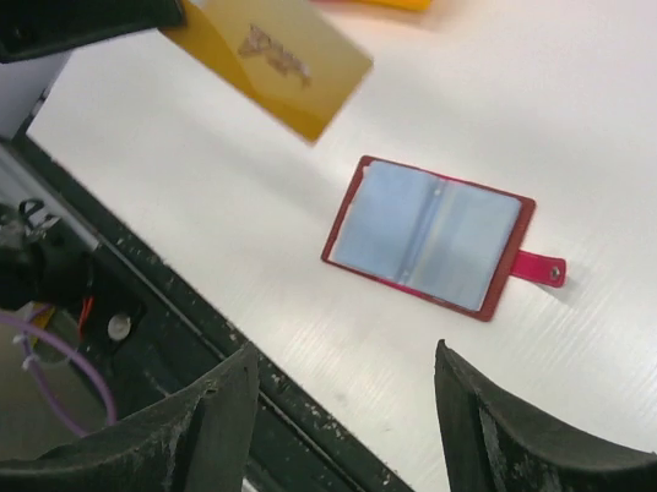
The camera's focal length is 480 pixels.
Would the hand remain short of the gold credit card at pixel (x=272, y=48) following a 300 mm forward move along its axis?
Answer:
No.
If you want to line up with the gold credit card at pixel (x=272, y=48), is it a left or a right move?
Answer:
Left.
